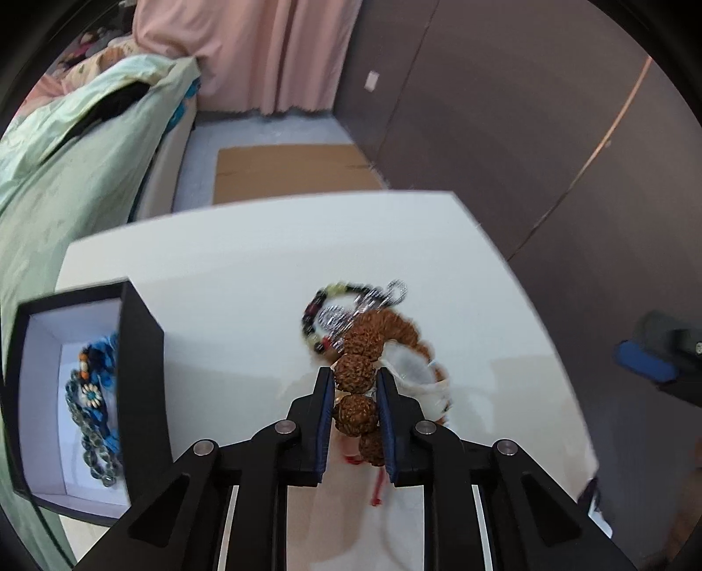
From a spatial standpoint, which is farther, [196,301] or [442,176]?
[442,176]

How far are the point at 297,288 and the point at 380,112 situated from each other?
1.122m

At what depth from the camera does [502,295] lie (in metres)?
0.229

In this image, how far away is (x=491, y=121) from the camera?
51.4cm

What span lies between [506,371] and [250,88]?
1.618 meters

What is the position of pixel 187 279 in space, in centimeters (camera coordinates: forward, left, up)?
(16.8, 12.0, 1.9)

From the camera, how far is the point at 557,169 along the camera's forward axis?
40.1cm

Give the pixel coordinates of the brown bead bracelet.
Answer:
[356,374]

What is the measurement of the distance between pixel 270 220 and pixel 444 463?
213 millimetres

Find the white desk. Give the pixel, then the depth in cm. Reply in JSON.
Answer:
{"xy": [246, 272], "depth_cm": 18.3}

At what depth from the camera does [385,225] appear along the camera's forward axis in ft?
0.791

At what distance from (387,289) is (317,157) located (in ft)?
3.605

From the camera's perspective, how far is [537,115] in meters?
0.391

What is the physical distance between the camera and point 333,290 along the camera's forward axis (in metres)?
0.189

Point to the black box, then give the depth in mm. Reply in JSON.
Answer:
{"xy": [141, 360], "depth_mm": 102}

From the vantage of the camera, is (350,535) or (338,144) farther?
(338,144)

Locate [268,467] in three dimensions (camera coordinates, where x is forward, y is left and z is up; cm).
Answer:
(6.0, 2.3, -4.3)

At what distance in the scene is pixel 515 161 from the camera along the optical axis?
49.7cm

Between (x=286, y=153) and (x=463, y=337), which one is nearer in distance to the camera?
(x=463, y=337)

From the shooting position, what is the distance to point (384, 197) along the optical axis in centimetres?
26.4
